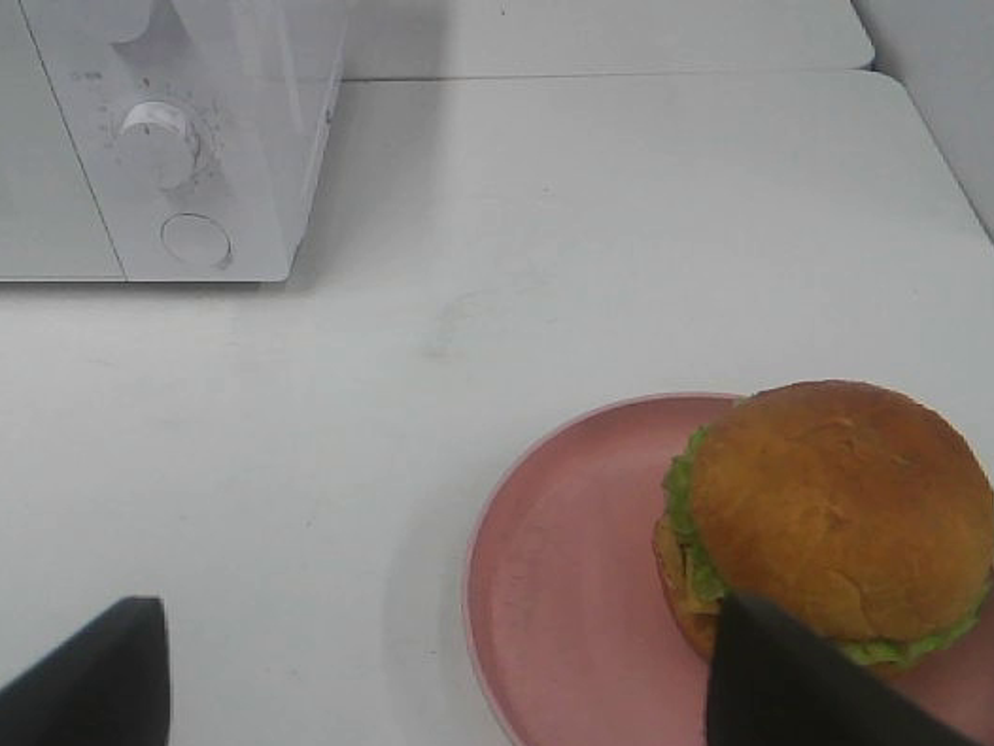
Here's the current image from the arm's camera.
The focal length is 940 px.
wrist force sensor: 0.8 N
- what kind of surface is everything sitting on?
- It's all on a smooth white surface.
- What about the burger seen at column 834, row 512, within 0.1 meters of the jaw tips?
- No
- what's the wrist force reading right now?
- 0.8 N
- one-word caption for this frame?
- Burger
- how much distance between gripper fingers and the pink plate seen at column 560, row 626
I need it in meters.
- ~0.278 meters
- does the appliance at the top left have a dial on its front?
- Yes, there's a round dial on its front panel.
